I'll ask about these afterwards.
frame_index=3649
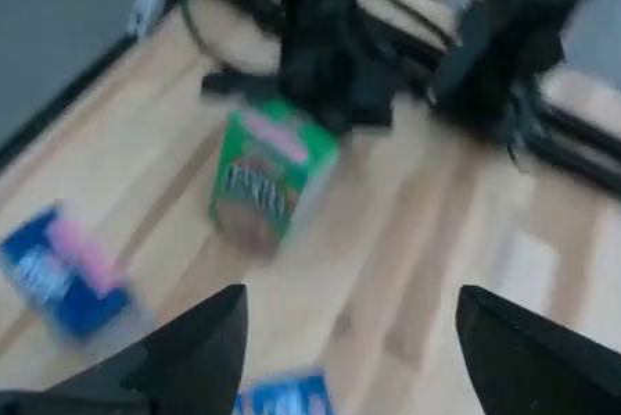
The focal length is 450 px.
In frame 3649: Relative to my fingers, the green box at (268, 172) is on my left.
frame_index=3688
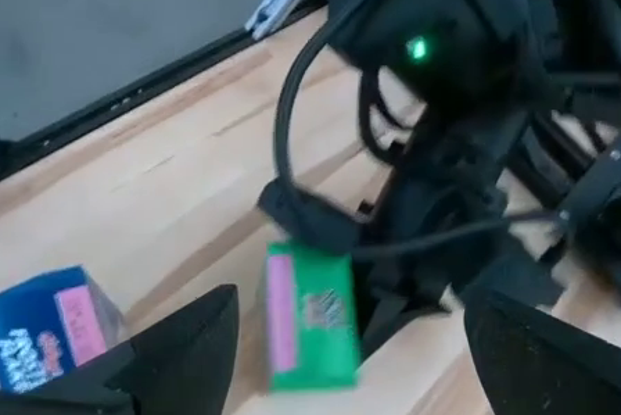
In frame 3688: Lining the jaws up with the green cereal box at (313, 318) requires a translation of 0.9 cm left and 5.3 cm down.
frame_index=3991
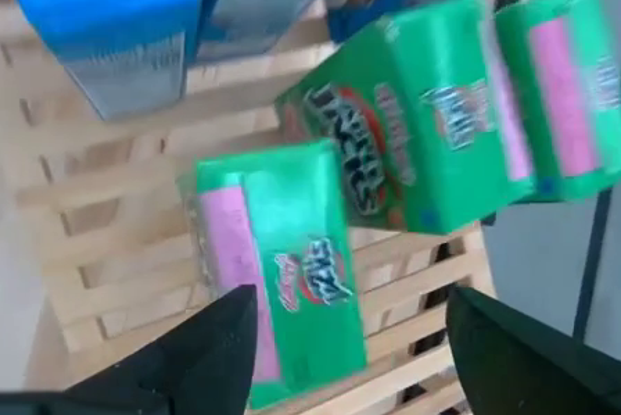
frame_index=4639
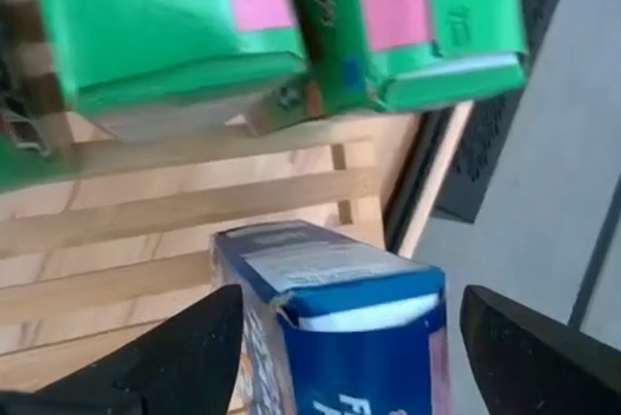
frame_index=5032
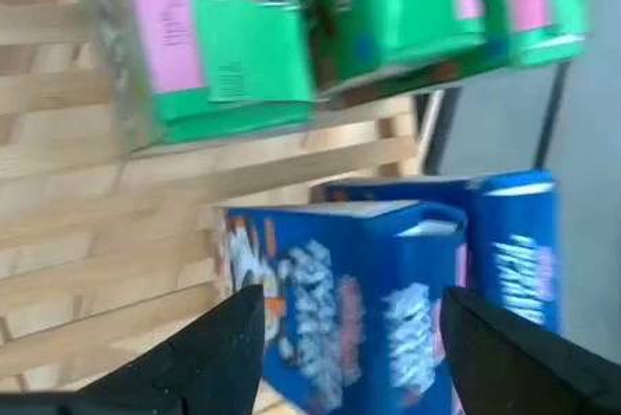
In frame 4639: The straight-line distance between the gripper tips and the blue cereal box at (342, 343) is 2.2 cm.
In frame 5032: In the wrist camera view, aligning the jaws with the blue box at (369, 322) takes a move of 0.7 cm right and 1.8 cm down.
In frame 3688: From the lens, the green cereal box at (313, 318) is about 20.2 cm away.
